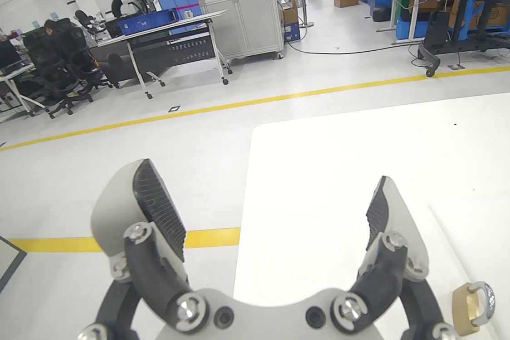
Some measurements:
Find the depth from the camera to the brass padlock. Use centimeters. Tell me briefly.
Somewhere near 19.4 centimeters.

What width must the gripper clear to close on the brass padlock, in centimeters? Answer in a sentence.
My estimate is 4.0 centimeters.

